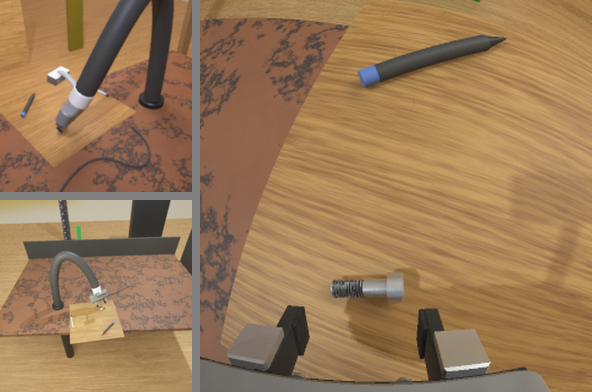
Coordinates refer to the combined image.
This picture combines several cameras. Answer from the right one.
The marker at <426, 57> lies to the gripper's right.
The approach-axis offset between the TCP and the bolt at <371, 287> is 0.026 m.
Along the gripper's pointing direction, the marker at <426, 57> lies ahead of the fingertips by 0.089 m.
